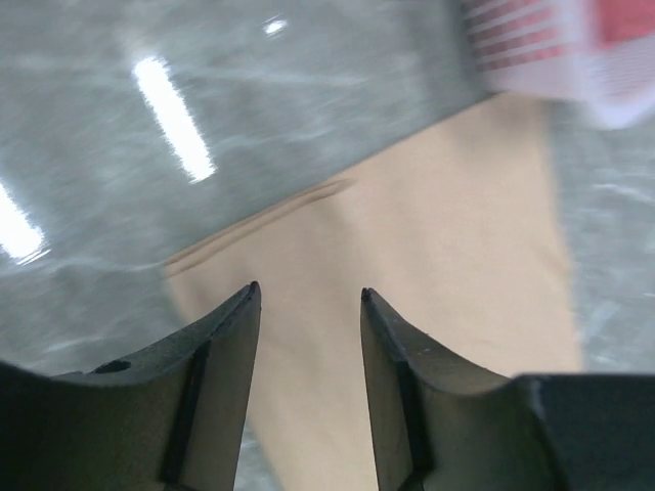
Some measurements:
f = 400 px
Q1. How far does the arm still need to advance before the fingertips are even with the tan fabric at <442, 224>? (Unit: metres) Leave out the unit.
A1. 0.127

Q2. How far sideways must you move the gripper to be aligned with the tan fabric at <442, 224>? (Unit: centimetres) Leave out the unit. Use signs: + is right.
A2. 9.2

